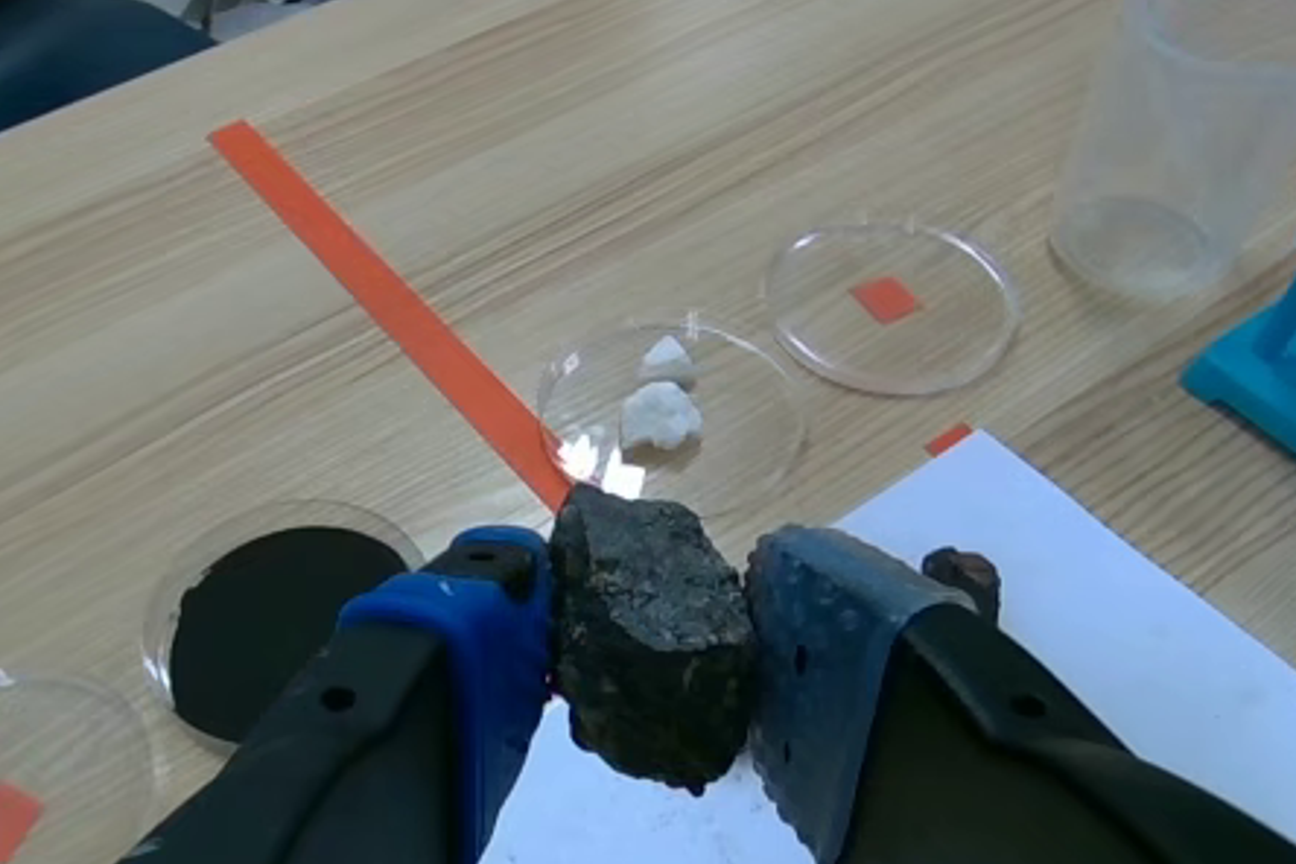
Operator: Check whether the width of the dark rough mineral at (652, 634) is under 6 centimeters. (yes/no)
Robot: yes
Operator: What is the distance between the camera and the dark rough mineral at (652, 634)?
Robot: about 140 millimeters
